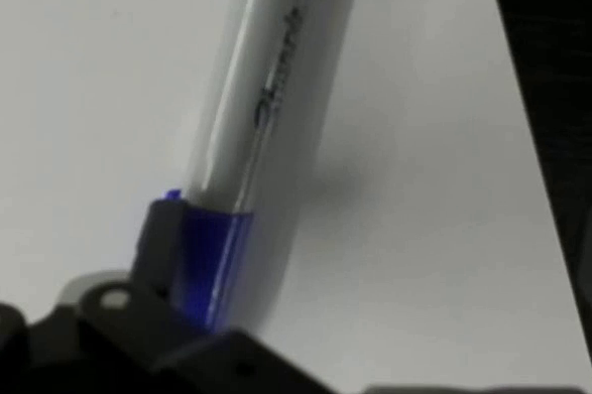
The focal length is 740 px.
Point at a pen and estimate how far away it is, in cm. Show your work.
Pixel: (266, 14)
Opposite edges: (218, 59), (289, 78)
Size in the image = sqrt((289 - 218)^2 + (78 - 59)^2) = 73 px
Physical size: about 1.6 cm
Depth = focal length * physical size / size in the image = 740 * 1.6 / 73 = 16.2 cm
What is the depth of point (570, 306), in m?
0.210
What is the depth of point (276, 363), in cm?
9.3
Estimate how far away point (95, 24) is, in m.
0.167
